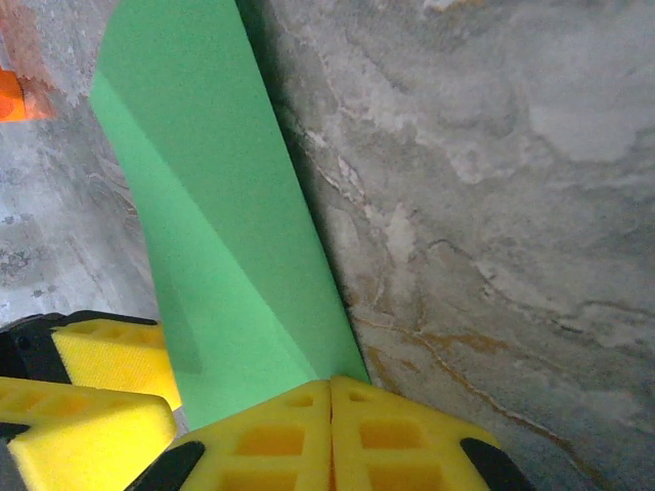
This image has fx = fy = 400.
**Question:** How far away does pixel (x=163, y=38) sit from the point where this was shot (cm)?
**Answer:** 9.8

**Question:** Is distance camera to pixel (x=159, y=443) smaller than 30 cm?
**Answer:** Yes.

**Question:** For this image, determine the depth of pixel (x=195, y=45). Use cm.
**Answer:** 9.0

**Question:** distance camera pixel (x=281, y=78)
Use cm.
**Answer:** 7.5

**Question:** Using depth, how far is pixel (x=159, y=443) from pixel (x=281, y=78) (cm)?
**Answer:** 11.2

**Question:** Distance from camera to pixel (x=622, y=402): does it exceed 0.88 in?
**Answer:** Yes.

